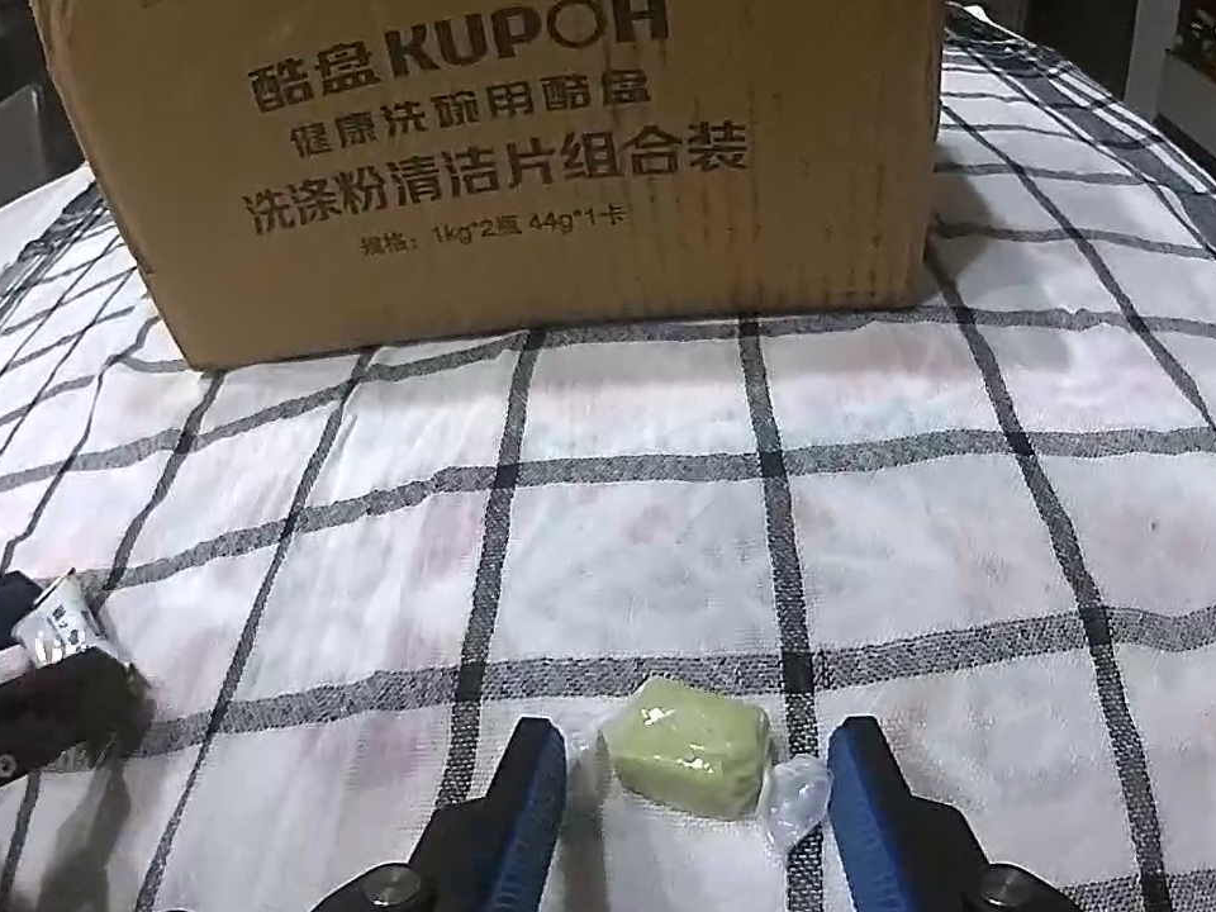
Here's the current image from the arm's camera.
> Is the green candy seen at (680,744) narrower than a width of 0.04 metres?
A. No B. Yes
B. Yes
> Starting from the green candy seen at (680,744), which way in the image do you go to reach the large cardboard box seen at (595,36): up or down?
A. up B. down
A. up
